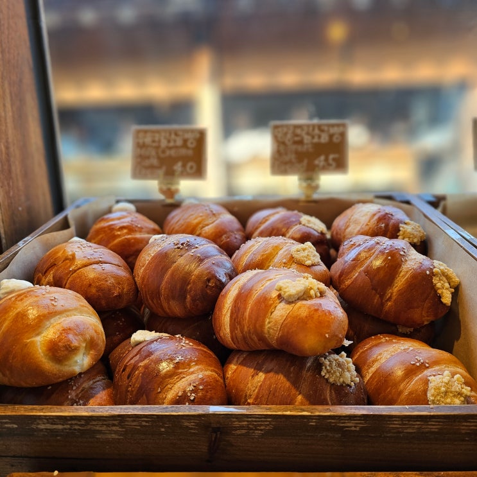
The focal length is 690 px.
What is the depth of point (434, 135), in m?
1.117
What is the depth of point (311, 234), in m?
0.725
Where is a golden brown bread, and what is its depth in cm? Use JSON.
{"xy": [291, 379], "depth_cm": 55.9}
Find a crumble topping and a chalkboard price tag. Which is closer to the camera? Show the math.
Crumble topping: at (300, 288), depth ≈ 54.8 cm
Chalkboard price tag: at (309, 147), depth ≈ 86.3 cm
Depths: 54.8 < 86.3
Answer: crumble topping
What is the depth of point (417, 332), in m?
0.643
